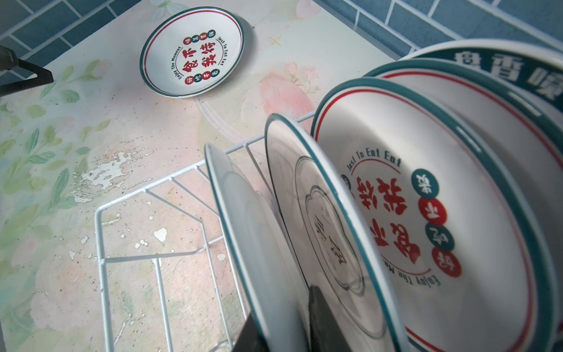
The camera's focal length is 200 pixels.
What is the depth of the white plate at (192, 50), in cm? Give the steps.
Real span: about 20.7 cm
Opposite edges: (146, 82), (238, 21)
Apparent span = sqrt((238 - 146)^2 + (82 - 21)^2) = 110 px
Depth = focal length * real span / apparent span = 200 * 20.7 / 110 = 37.6 cm
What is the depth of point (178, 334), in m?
0.256
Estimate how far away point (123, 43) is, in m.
0.430
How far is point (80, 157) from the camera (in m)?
0.355
